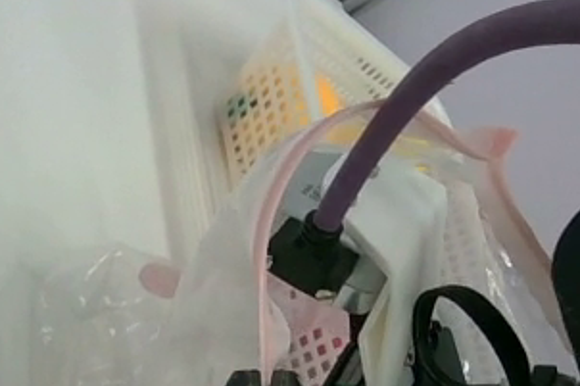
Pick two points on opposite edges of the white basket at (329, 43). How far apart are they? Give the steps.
Physical span ≈ 15.5 cm
Opposite edges: (228, 171), (358, 24)
Span in the image = √((358 − 228)² + (171 − 24)²) = 196 px
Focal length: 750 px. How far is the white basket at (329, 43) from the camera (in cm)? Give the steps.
Depth = focal length × physical span / span in the image = 750 × 15.5 / 196 = 59.3 cm
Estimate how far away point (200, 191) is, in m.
0.52
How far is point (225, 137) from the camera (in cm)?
56.1
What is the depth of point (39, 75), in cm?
43.4
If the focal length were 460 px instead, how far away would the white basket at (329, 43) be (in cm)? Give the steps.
Depth = focal length × physical span / span in the image = 460 × 15.5 / 196 = 36.4 cm
